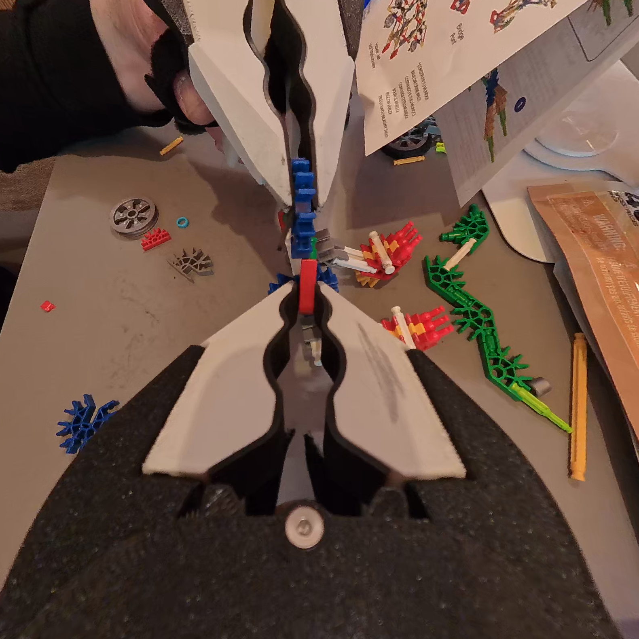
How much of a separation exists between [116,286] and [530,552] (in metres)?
0.274

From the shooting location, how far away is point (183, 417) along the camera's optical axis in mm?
73

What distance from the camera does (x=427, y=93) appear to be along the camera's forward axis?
155 millimetres

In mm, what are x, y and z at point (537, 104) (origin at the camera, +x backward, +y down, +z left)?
(-171, -110, -111)

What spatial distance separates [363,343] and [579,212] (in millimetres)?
230

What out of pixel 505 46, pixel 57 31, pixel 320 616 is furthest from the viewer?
pixel 57 31

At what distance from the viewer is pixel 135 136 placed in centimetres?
30.2

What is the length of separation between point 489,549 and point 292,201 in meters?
0.111

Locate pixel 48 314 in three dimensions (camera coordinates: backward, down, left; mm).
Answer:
(-234, -4, 202)

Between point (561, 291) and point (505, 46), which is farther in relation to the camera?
point (561, 291)

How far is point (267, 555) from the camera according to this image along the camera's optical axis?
0.048 m

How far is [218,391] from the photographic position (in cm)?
8.0

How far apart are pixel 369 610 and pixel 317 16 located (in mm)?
183

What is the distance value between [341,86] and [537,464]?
21.2 cm

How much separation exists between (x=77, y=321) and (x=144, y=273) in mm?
58

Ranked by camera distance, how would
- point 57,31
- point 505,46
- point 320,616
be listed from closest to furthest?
point 320,616
point 505,46
point 57,31

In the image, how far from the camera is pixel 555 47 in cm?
16.3

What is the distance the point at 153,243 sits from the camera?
0.251m

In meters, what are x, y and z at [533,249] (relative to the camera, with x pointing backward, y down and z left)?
(-0.235, -0.049, -0.149)

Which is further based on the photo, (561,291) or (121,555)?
(561,291)

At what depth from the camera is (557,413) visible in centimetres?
19.5

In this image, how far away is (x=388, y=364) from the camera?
3.56 inches

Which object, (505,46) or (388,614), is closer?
(388,614)
